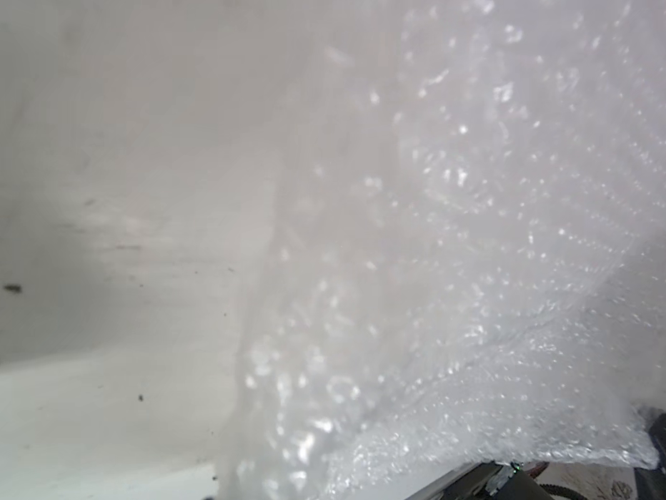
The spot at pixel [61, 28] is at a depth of 6.0 cm.
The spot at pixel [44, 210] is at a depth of 7.1 cm.
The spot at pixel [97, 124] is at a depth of 7.0 cm.
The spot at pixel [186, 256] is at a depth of 9.7 cm.
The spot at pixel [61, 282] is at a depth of 7.9 cm.
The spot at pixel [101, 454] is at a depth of 11.1 cm.
